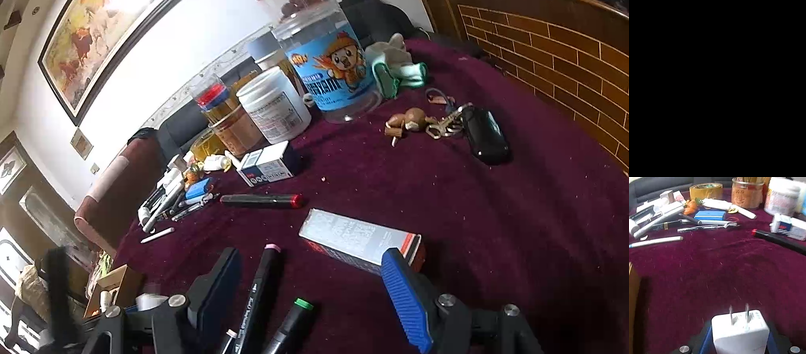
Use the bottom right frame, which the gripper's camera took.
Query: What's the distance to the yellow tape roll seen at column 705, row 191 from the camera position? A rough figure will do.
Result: Its depth is about 35 cm.
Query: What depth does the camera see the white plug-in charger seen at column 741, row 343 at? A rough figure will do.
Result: Roughly 8 cm.
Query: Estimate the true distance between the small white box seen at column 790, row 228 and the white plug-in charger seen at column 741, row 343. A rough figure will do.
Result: 24 cm or so.
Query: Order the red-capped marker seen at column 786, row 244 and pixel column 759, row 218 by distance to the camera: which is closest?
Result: The red-capped marker seen at column 786, row 244 is closest.
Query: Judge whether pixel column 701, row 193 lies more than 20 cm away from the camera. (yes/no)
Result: Yes.
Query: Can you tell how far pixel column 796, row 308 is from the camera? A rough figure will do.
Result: It's 15 cm away.
